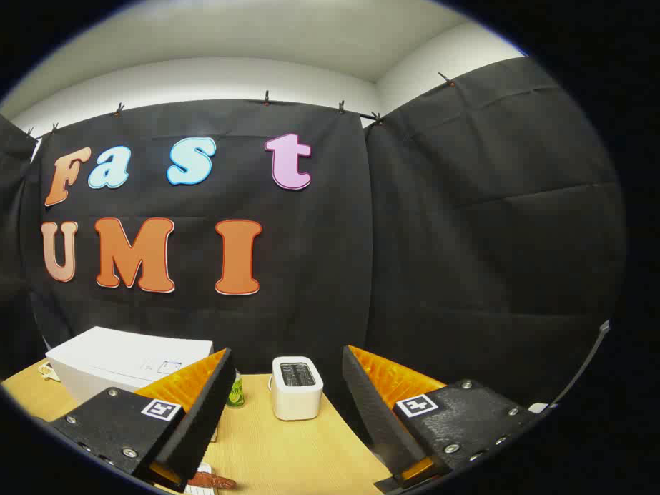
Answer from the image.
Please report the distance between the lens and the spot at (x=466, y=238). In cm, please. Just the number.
64.9
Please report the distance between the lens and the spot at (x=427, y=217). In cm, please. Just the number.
78.9
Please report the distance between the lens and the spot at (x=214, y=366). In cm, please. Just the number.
11.0
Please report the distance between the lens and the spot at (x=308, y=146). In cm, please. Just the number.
88.9
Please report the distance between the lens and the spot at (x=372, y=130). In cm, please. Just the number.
104.3
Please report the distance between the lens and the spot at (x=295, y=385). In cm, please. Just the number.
48.6
